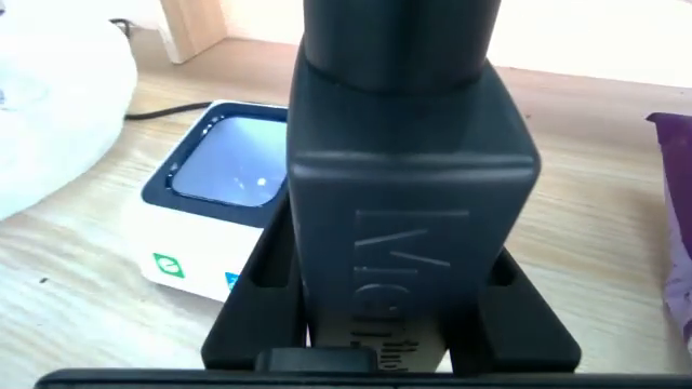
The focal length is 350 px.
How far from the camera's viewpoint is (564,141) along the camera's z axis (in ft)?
1.08

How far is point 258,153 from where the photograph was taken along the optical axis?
21.1 cm

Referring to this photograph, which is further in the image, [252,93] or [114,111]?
[252,93]

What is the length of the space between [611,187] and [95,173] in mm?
427

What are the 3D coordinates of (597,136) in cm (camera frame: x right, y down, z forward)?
(23.9, -5.4, 33.4)

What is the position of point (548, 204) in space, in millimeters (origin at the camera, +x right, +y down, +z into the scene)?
(153, 8, 266)

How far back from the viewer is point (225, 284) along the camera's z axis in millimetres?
186

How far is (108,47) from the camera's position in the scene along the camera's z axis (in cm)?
33.0

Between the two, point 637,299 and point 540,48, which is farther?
point 540,48

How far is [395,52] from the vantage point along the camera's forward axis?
0.179ft

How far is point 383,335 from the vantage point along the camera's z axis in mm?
84

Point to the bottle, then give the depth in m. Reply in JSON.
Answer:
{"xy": [406, 205], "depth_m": 0.056}

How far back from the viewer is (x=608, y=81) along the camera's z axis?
0.41 meters

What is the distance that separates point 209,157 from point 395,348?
16.2 cm

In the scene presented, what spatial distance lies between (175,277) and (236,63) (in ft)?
1.20

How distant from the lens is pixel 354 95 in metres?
0.06

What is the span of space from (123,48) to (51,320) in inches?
10.33

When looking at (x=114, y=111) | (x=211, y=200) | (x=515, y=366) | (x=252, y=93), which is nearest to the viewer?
(x=515, y=366)
